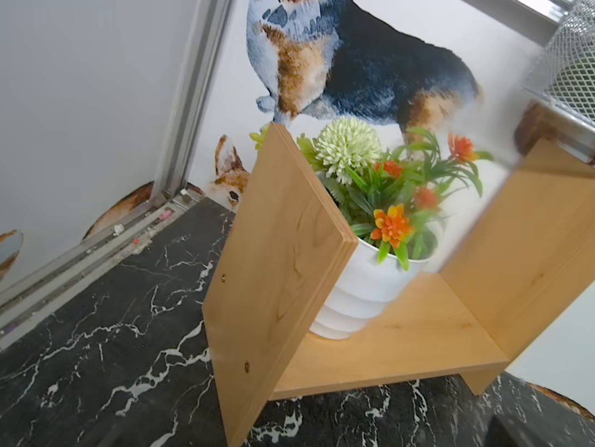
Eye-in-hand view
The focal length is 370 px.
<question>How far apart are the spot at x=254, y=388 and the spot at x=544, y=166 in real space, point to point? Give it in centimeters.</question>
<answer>43.1 centimetres.</answer>
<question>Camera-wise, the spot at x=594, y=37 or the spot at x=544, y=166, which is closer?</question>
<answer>The spot at x=594, y=37.</answer>
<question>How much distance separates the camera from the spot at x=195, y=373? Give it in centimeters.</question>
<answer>36.0 centimetres.</answer>
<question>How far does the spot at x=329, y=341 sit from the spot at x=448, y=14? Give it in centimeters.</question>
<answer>39.4 centimetres.</answer>
